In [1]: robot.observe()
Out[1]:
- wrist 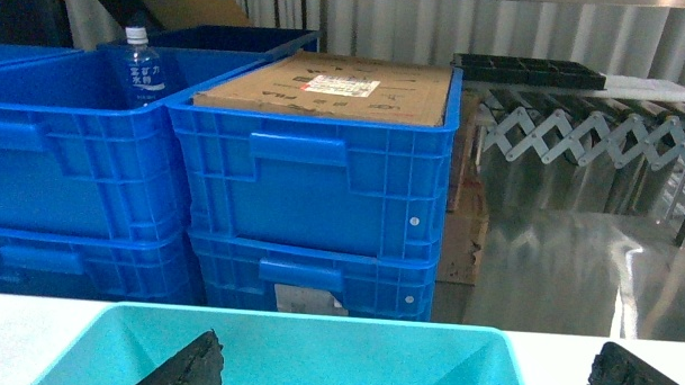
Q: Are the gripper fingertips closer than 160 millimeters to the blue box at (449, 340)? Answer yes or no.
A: no
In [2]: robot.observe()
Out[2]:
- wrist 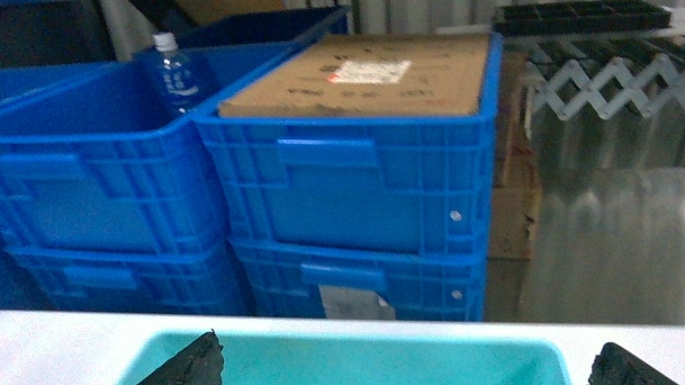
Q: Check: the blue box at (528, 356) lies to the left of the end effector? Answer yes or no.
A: no
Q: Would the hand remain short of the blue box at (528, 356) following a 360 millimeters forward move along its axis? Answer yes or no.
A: no
